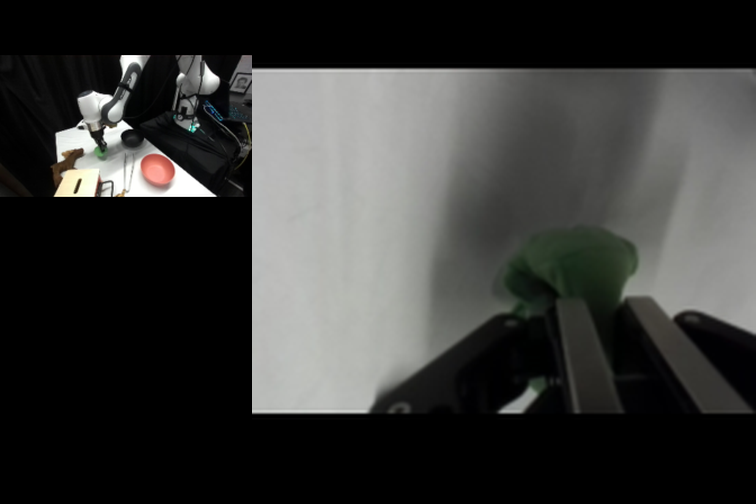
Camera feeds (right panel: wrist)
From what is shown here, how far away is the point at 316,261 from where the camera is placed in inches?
8.17

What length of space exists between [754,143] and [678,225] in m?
0.06

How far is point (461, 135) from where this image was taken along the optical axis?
0.608 feet

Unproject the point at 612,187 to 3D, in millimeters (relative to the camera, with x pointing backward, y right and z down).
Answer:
(-193, 64, -38)

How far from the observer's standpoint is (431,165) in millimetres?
190

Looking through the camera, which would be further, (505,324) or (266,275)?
(266,275)

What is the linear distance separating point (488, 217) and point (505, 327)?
0.10 m

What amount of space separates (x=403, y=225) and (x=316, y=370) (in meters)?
0.12

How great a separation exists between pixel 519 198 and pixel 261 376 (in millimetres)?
212

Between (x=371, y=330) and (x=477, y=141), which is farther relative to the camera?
(x=371, y=330)

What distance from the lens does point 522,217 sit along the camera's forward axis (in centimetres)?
19.9

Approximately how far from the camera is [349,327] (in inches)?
8.70

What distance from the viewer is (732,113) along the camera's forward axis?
0.592 ft

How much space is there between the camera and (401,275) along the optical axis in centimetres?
21.0

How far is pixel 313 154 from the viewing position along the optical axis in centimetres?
18.9

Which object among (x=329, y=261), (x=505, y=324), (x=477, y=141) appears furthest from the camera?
(x=329, y=261)

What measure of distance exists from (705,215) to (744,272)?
0.159 feet

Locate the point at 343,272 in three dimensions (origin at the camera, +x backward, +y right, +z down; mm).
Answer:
(-210, -100, 13)

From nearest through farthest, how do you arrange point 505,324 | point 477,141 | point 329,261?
point 505,324 → point 477,141 → point 329,261

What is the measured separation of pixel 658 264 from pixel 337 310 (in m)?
0.21

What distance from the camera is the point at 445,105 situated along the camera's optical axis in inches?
7.11

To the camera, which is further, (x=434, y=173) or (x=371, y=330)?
(x=371, y=330)

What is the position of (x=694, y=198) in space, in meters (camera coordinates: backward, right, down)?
(-0.195, 0.114, -0.032)
